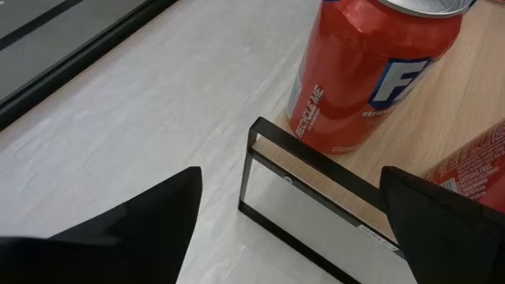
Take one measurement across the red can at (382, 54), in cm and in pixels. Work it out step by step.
Real size ≈ 5.5 cm
Opposite edges: (313, 28), (422, 70)
Size in pixels = √((422 - 313)² + (70 - 28)²) = 117 px
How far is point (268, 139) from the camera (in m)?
0.184
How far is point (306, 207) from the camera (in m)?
0.337
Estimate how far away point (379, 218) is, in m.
0.191
